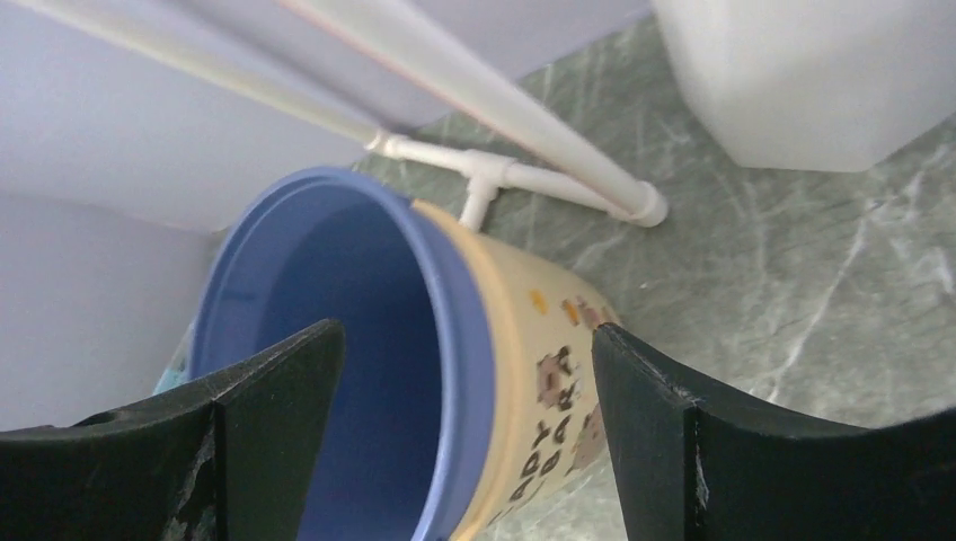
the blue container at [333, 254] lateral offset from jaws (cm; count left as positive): +11
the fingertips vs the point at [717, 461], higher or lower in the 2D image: higher
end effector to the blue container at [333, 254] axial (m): 0.17
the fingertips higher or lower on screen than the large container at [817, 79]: lower
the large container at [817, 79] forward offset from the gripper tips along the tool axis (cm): 18
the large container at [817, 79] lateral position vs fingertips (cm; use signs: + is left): -20
